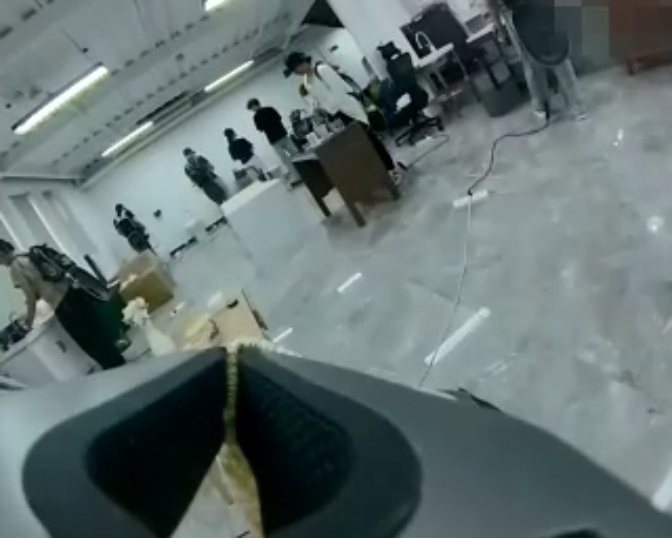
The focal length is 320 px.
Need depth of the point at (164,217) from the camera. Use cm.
approx. 424 cm
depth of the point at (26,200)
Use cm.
approx. 312 cm
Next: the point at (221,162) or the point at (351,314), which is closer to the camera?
the point at (351,314)
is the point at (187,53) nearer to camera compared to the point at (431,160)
no
